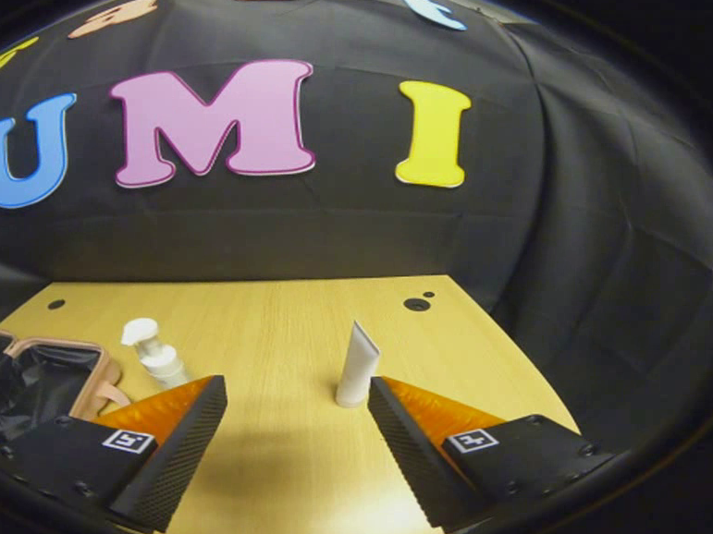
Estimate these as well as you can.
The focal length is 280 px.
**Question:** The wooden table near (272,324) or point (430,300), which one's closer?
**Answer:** the wooden table near (272,324)

